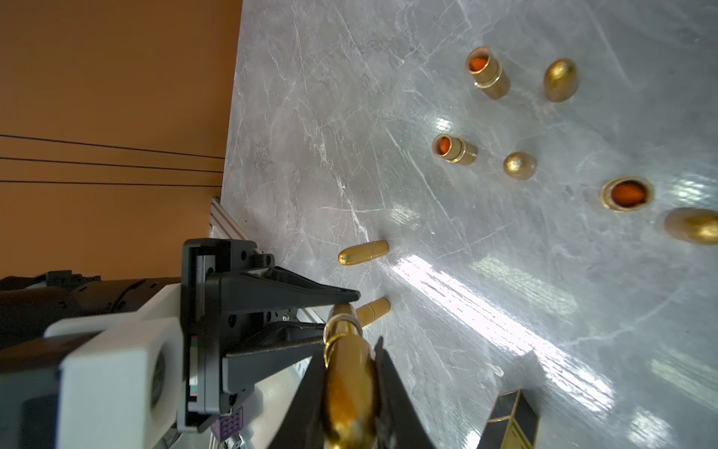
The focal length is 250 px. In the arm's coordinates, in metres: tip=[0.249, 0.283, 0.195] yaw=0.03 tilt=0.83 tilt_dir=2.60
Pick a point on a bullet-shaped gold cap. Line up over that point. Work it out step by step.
Bullet-shaped gold cap: at (360, 253)
Going straight down, the gripper lands at: (488, 271)
Offset right in the picture ≈ -0.109 m
Offset up in the picture ≈ 0.008 m
Picture right, in the arm's axes = (cos(yaw), sin(yaw)) = (cos(0.03), sin(0.03)) = (1.000, 0.030)
Picture up, in the arm's axes = (-sin(yaw), cos(yaw)) = (-0.030, 1.000)
Move = offset right · picture right + offset up · picture up = -0.109 · (1.000, 0.030) + 0.008 · (-0.030, 1.000) = (-0.109, 0.005) m
Goal = tip + move = (0.249, 0.283) + (-0.109, 0.005) = (0.140, 0.288) m
Length of the move = √((-0.109)² + 0.005²) = 0.109 m
Lined up before the move (within 0.02 m)? 0.109 ≥ 0.02, so no
